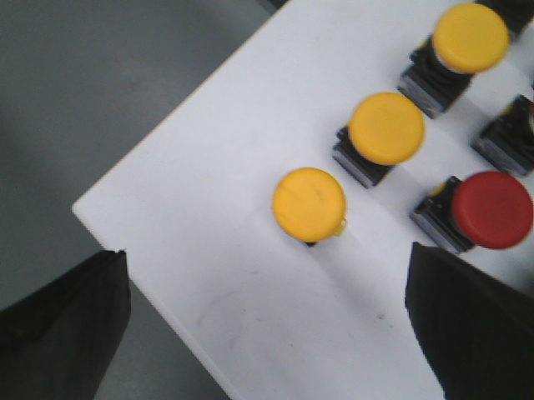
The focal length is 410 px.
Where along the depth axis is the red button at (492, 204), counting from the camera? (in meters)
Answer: 0.202 meters
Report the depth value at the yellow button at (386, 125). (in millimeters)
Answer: 211 millimeters
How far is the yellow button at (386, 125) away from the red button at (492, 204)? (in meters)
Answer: 0.064 meters
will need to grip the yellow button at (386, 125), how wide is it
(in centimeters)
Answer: 3.7 centimeters
